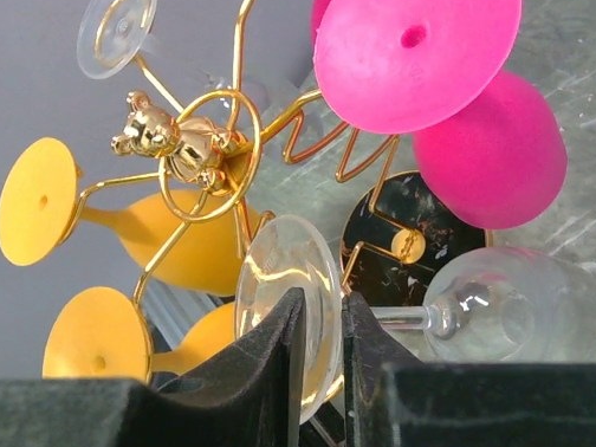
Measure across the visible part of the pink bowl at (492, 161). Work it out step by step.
Physical span ≈ 7.0 cm
Edges: (441, 200), (554, 118)
Span in pixels = √((554 − 441)² + (200 − 118)²) = 140 px
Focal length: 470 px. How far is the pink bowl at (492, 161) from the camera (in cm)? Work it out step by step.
Distance from the camera = focal length × physical span / span in pixels = 470 × 7.0 / 140 = 23.5 cm
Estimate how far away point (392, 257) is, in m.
0.465
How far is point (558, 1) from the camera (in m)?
0.452
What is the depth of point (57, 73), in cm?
43.2
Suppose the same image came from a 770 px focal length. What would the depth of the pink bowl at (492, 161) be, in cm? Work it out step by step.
Distance from the camera = focal length × physical span / span in pixels = 770 × 7.0 / 140 = 38.5 cm
